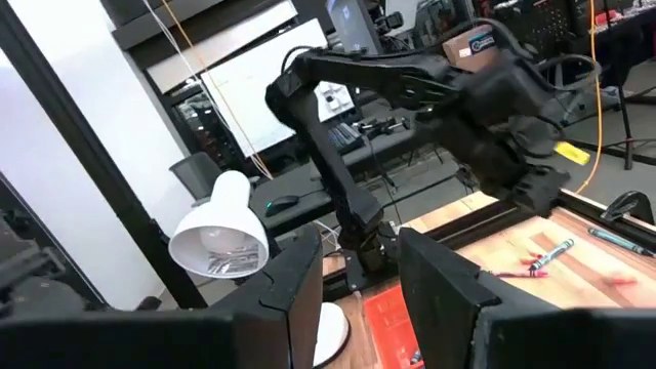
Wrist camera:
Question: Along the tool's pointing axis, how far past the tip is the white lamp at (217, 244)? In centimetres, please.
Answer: 31.1 centimetres

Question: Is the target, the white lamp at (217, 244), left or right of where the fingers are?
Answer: Left

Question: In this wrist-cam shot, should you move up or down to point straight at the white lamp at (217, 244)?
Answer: Down

